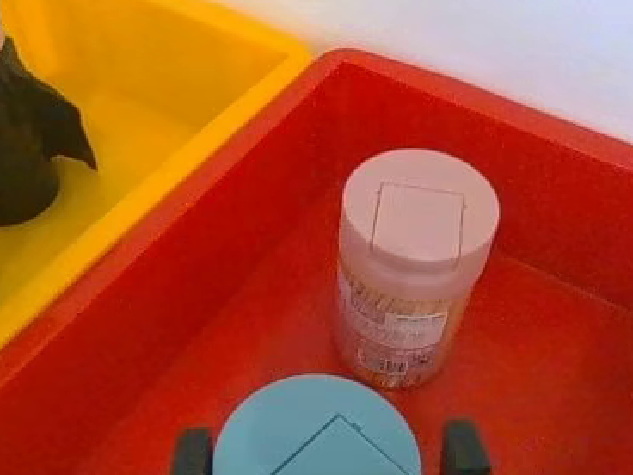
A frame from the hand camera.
<question>Tell me if the point at (504,277) is nearer to the camera than 0.54 m. Yes or no?</question>
<answer>Yes.</answer>
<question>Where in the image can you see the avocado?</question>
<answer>Not in the image.</answer>
<question>Find a pink-lidded jar and give the pixel.</question>
<answer>(420,259)</answer>
